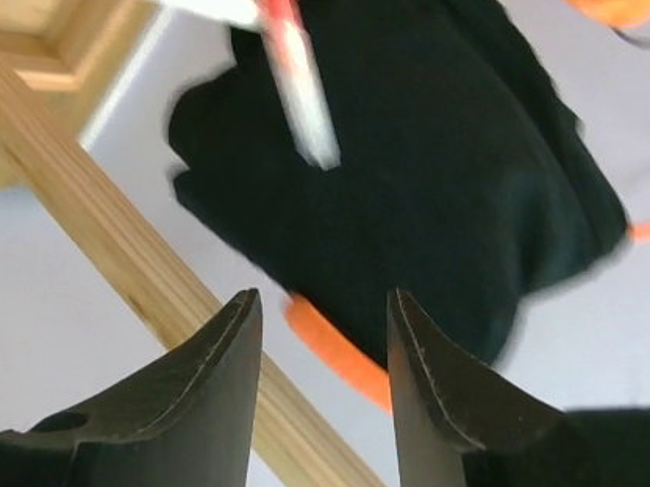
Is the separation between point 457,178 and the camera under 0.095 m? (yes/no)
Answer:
No.
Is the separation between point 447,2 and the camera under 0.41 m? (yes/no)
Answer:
Yes.
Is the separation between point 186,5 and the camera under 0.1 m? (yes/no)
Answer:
No.
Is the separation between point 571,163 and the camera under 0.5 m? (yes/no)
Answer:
Yes.
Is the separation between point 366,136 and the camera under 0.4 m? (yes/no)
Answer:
Yes.
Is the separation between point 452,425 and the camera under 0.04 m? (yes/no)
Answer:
No.
